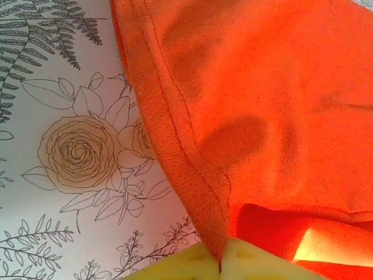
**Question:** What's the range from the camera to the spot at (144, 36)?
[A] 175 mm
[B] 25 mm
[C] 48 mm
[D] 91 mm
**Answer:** A

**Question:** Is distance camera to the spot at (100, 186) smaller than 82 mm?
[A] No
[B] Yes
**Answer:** A

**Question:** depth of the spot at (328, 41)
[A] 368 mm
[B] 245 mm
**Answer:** B

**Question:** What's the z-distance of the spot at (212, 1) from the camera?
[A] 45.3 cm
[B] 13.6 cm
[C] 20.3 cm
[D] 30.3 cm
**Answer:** C

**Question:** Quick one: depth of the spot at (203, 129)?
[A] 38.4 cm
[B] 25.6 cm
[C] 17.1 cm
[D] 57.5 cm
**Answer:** C

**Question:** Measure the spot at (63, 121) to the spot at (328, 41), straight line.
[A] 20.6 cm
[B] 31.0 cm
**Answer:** A

